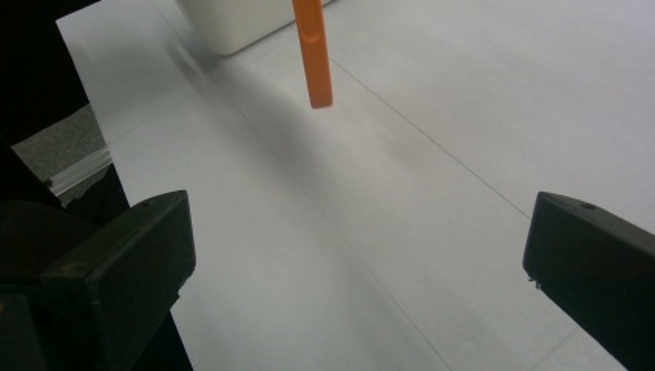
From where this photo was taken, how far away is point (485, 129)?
around 9.1 inches

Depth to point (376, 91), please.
around 10.5 inches

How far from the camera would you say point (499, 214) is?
around 7.8 inches

